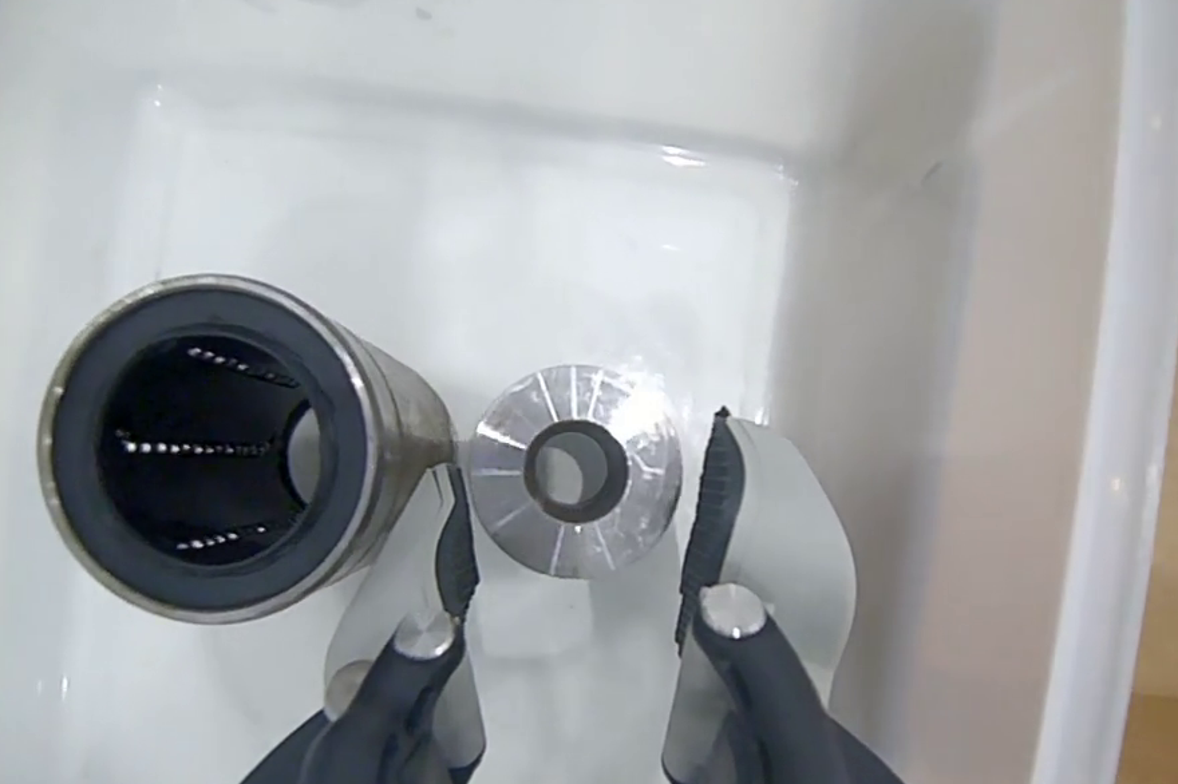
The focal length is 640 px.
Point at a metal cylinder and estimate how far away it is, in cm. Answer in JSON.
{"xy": [230, 450], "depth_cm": 12.4}
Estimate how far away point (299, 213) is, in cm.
15.9
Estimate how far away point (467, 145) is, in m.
0.160
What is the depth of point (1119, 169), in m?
0.071
